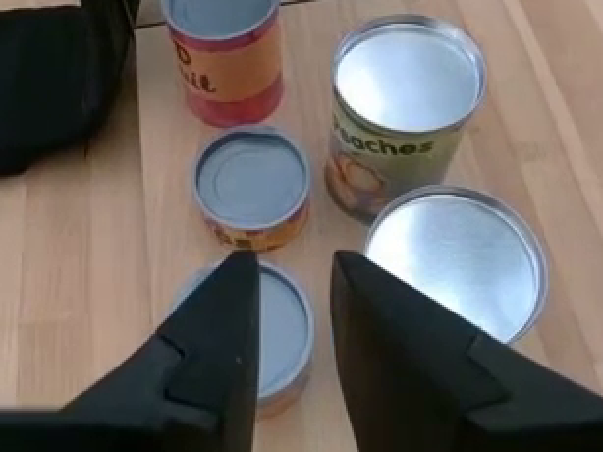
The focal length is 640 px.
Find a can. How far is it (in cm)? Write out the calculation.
Position in the image: (407, 63)
Edge pixels: (333, 113), (464, 124)
Size in pixels = √((464 − 333)² + (124 − 113)²) = 131 px
Physical size ≈ 5.7 cm
Distance = focal length × physical size ÷ size in pixels = 640 × 5.7 ÷ 131 = 27.8 cm
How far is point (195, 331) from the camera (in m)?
0.074
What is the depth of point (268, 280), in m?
0.295
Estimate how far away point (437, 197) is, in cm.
26.1
